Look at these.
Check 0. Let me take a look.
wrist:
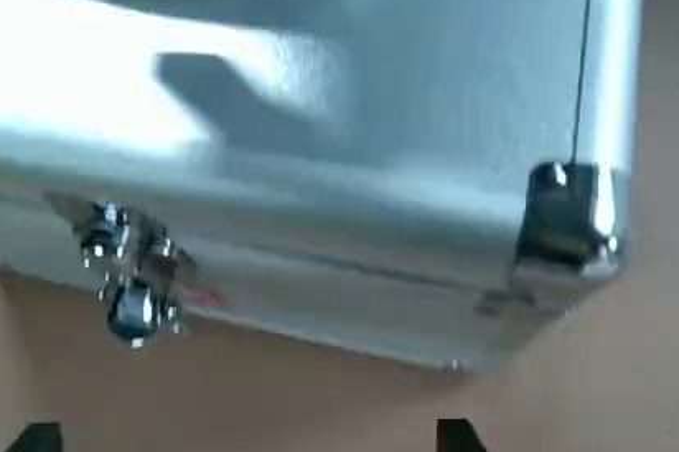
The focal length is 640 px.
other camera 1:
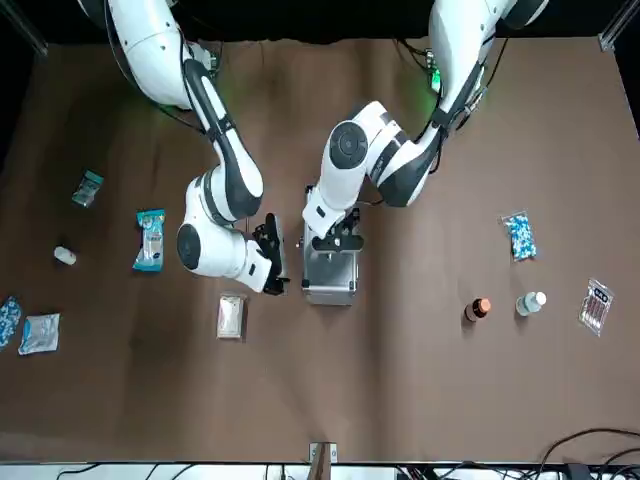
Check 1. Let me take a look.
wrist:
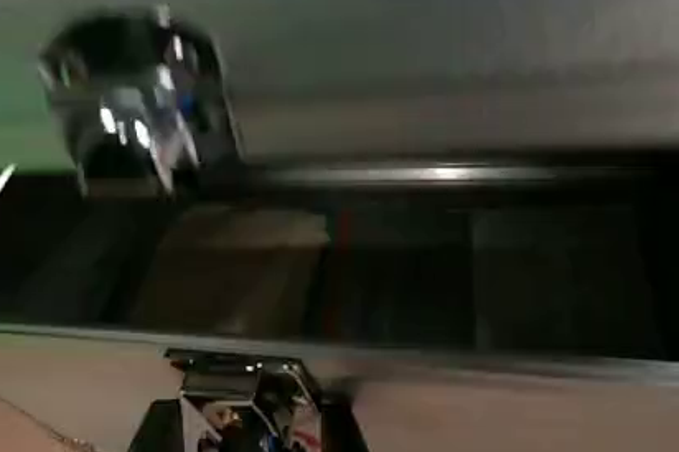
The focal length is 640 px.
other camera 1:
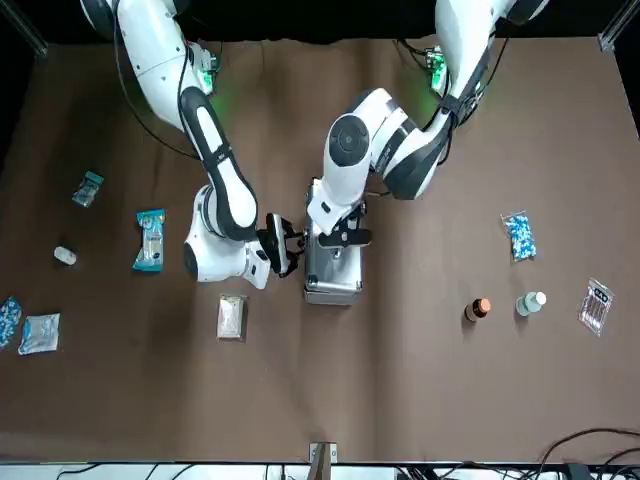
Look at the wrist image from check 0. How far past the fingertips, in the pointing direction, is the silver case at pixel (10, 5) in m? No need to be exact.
roughly 0.03 m

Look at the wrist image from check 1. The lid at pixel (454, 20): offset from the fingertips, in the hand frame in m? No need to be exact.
right by 0.03 m / up by 0.09 m / back by 0.04 m

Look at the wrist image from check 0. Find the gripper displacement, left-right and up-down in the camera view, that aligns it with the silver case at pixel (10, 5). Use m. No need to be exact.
left by 0.07 m / up by 0.11 m

